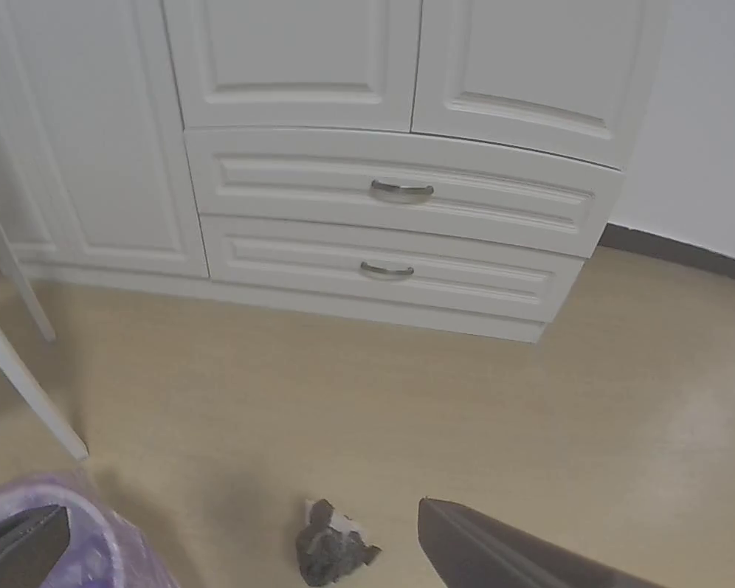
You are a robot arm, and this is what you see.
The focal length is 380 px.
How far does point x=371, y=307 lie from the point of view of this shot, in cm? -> 90.3
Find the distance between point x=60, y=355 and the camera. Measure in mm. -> 697
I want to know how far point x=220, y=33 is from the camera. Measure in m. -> 0.517
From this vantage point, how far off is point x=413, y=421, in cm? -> 74.1
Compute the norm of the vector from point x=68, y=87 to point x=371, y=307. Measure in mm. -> 802
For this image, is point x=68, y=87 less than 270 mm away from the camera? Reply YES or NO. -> NO
